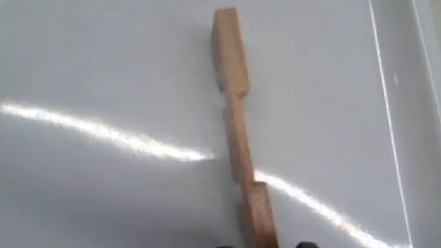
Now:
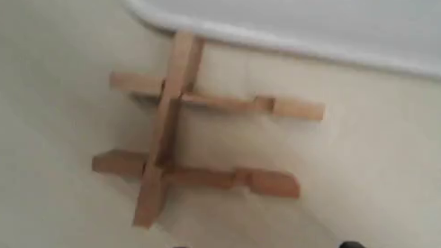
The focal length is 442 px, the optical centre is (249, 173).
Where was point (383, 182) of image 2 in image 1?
out of view
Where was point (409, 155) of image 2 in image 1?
out of view
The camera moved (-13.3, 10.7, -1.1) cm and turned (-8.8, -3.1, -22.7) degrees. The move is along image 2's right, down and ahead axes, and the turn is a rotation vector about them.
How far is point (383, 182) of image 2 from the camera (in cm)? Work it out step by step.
Match in image 1: out of view, so can't triangulate
Depth by eye: about 18.7 cm
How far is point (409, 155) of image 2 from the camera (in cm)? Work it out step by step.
Match in image 1: out of view, so can't triangulate
Depth by eye: about 18.5 cm
